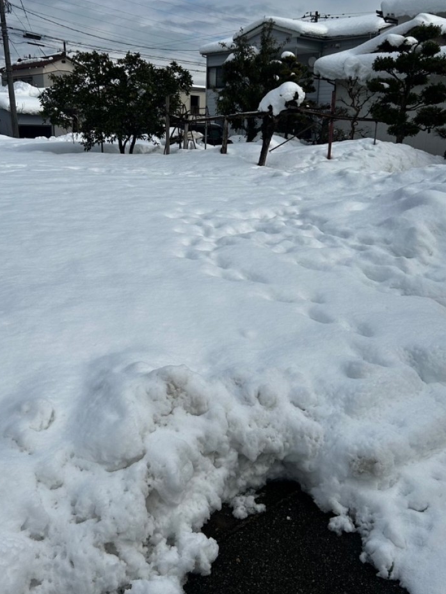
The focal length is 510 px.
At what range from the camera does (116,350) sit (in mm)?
2900

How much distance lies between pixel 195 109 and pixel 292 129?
8393mm

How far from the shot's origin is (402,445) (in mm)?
2436

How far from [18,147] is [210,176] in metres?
9.26

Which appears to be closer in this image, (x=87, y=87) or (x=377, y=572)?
(x=377, y=572)

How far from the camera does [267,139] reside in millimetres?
11336

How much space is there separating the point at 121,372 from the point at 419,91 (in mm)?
17576

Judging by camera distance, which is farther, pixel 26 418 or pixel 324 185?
pixel 324 185

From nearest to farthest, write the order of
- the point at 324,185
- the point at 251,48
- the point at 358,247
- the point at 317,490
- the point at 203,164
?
the point at 317,490 < the point at 358,247 < the point at 324,185 < the point at 203,164 < the point at 251,48

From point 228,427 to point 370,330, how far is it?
1.34 meters

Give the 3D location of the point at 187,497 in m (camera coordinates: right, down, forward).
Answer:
(-0.15, 0.87, 2.20)

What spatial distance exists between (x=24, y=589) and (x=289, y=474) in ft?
4.25

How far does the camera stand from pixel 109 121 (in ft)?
48.1

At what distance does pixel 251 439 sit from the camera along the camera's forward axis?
2412 millimetres

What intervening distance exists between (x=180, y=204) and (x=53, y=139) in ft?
48.5

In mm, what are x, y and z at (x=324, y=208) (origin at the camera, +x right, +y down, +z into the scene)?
(1169, -1026, 6014)

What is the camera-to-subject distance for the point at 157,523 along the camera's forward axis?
6.76ft

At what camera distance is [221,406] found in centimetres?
248

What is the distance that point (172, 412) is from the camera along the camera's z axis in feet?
7.84

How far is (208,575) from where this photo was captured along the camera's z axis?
78.0 inches

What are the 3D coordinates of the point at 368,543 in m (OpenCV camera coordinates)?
(0.60, 1.02, 2.11)

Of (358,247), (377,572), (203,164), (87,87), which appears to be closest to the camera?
(377,572)

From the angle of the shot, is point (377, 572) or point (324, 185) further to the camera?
point (324, 185)
